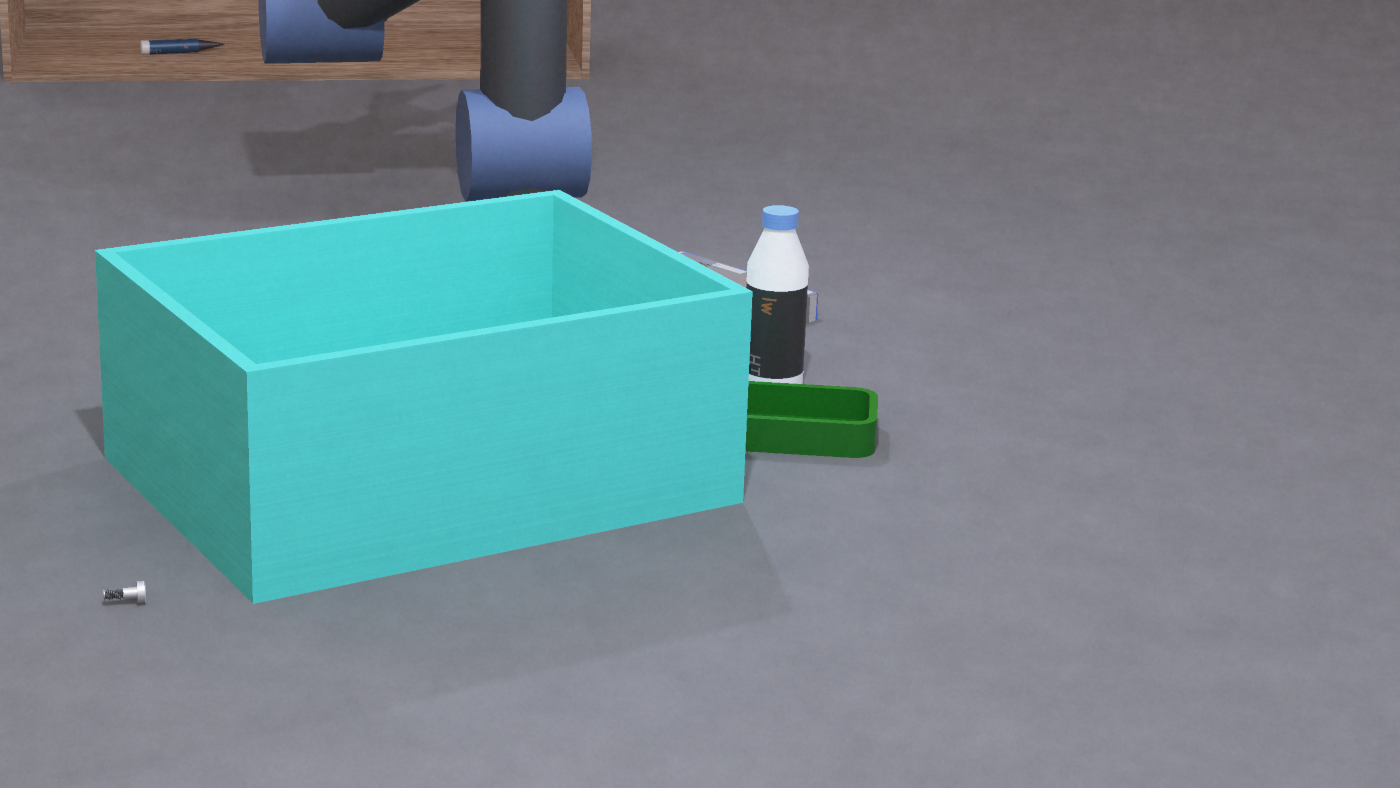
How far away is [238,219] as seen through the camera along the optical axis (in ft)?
8.65

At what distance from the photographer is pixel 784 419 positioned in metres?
2.08

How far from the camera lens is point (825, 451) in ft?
6.83

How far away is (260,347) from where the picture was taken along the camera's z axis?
6.737 ft

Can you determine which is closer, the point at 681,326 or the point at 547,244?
the point at 681,326

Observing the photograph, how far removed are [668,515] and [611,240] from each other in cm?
25.3

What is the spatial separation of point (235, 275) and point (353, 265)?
10.0 cm

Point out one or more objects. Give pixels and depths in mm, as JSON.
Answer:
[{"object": "bottle", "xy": [778, 299], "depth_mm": 2181}]

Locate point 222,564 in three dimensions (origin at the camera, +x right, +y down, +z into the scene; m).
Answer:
(-0.337, 0.120, 1.829)

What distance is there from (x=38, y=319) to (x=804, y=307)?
69.4 cm

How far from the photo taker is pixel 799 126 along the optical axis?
3.07 meters

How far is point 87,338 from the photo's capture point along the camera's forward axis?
2285mm

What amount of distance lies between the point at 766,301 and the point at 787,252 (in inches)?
1.78

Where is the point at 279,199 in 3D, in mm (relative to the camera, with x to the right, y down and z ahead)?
(-439, -203, 2710)

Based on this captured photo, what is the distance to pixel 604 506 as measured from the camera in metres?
1.92

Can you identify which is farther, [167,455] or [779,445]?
[779,445]

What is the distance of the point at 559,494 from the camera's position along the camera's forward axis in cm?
189.4
